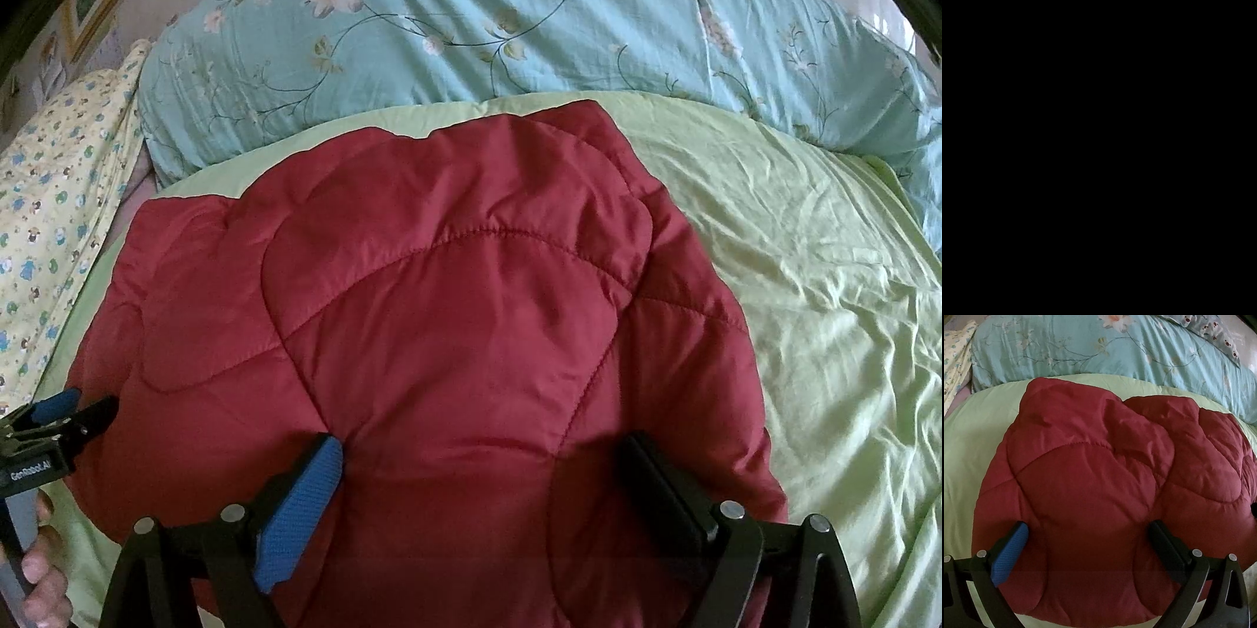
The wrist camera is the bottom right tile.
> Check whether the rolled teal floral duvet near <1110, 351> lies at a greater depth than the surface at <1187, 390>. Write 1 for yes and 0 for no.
0
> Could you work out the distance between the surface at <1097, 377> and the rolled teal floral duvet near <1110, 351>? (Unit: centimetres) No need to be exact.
12 centimetres
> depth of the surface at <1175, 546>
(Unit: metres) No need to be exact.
0.08 metres
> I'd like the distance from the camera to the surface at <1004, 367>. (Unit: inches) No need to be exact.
17 inches
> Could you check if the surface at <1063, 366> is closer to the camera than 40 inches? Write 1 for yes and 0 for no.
1
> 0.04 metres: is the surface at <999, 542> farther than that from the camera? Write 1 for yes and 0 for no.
1
